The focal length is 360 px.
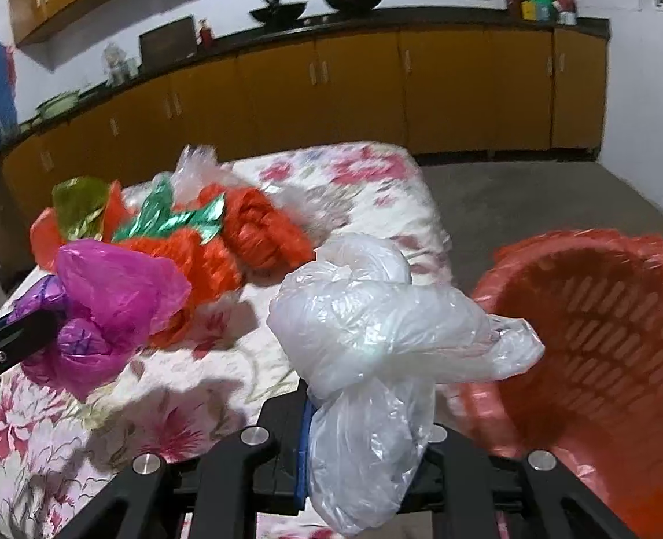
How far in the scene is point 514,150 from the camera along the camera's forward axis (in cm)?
168.2

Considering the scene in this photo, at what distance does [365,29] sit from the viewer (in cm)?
134.2

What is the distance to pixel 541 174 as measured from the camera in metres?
1.520

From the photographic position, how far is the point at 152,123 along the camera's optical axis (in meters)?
1.612

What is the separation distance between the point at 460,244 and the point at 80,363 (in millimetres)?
1177

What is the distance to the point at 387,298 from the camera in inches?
3.70

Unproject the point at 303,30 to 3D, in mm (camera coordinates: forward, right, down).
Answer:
(1356, -136, -1086)

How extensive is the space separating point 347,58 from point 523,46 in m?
0.866

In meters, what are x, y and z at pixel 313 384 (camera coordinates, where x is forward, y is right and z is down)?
(0.090, -0.005, 0.030)

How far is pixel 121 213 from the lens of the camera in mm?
319

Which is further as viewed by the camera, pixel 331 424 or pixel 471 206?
pixel 471 206

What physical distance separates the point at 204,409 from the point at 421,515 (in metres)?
0.134

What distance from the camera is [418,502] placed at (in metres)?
0.066

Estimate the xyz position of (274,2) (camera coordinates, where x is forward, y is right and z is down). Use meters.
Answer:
(1.425, -0.302, -1.360)

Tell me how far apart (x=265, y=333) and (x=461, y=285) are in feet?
2.875

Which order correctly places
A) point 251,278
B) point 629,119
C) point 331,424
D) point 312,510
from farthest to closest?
point 629,119 → point 251,278 → point 312,510 → point 331,424

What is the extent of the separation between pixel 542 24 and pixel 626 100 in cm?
57.6

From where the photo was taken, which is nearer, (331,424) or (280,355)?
(331,424)

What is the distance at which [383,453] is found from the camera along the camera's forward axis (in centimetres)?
7.1

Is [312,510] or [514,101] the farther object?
[514,101]

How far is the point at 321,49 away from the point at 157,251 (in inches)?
60.72

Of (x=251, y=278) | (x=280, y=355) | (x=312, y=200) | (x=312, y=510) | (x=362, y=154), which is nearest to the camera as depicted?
(x=312, y=510)

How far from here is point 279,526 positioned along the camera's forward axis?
5.07 inches
